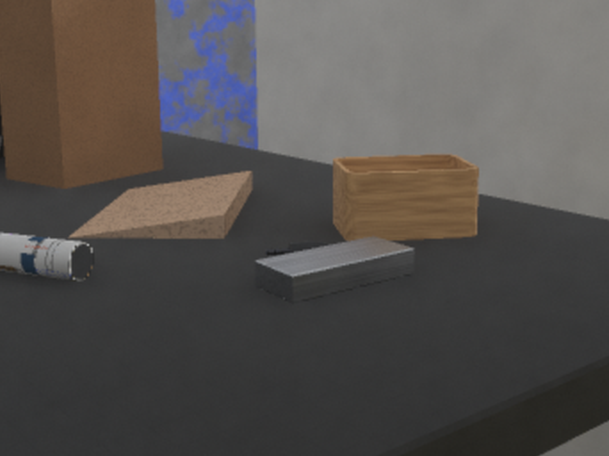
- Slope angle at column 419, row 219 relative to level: 90°
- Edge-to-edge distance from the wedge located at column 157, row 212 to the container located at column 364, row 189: 6.8 centimetres
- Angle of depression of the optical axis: 14°
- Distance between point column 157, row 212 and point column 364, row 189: 14.9 centimetres
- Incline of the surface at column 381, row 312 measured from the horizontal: 0°
